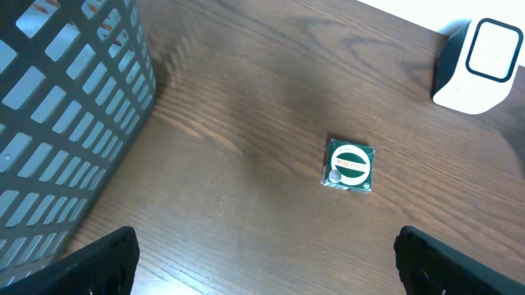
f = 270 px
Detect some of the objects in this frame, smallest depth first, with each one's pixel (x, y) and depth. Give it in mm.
1. gray plastic basket: [77, 79], 190 mm
2. small green square box: [346, 165], 363 mm
3. white and black device: [477, 66], 384 mm

